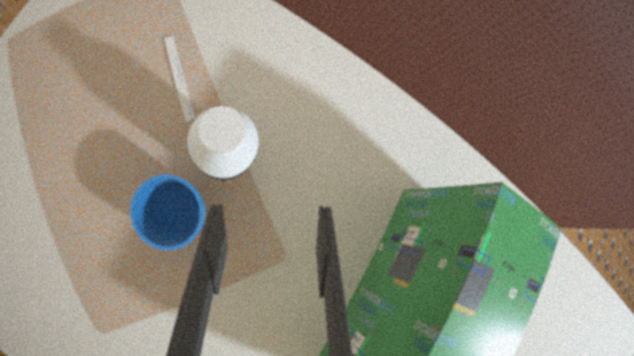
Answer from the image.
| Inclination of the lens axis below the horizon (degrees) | 75 |
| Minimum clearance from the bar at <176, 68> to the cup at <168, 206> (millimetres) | 64 |
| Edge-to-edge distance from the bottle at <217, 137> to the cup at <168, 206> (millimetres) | 15 |
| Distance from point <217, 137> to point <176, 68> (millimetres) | 182 |
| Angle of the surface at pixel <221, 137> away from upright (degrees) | 90 |
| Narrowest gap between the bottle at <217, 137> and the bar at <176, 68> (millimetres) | 23 |
